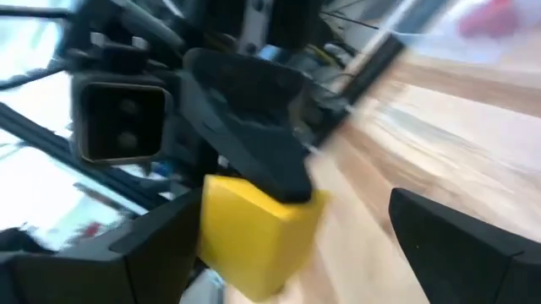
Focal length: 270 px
- When you look at this picture and think about how far things are from the camera, which would you say is nearer, the surface at (x=322, y=159) or the surface at (x=254, y=93)?
- the surface at (x=254, y=93)
- does the camera sit more than 3 centimetres from the surface at (x=487, y=284)
Yes or no?
- yes
- Work out how far the surface at (x=254, y=93) is from the surface at (x=497, y=141). No need to be exact.
- about 26 centimetres
- Measure the surface at (x=388, y=122) to the surface at (x=127, y=122), straight line. No need to be exact.
- about 37 centimetres
